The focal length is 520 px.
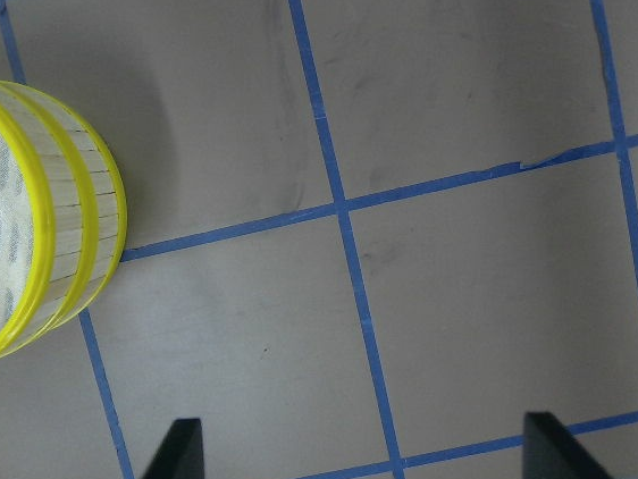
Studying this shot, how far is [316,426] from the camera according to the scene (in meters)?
0.48

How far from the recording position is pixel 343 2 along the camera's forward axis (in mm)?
422

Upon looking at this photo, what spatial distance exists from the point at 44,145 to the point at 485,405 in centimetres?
40.8

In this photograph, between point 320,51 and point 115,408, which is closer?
point 320,51

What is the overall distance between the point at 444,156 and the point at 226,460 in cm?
33.5

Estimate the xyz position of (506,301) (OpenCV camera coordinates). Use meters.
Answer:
(0.162, 0.053, 0.453)

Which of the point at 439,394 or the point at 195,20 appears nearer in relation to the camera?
the point at 195,20

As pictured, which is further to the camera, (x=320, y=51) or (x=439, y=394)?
(x=439, y=394)

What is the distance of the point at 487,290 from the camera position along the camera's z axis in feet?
1.48

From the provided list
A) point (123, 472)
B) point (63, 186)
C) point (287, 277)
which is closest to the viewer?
point (63, 186)

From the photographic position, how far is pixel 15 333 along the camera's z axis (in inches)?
12.69

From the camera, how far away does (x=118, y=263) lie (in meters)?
0.46

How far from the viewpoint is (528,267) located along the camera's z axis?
0.45m

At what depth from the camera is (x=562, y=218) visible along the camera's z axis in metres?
0.44

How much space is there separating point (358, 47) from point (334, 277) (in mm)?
194

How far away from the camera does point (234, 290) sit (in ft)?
1.51

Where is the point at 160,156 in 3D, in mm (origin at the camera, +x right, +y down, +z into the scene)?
(-135, -71, 446)

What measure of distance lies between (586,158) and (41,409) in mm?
529

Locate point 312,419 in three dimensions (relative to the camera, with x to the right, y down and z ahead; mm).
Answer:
(-6, 162, 476)

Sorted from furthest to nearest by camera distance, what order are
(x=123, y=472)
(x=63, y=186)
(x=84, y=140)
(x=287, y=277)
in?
1. (x=123, y=472)
2. (x=287, y=277)
3. (x=84, y=140)
4. (x=63, y=186)

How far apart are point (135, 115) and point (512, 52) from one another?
0.32 m

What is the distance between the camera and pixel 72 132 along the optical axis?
1.257ft

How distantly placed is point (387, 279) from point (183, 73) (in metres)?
0.24
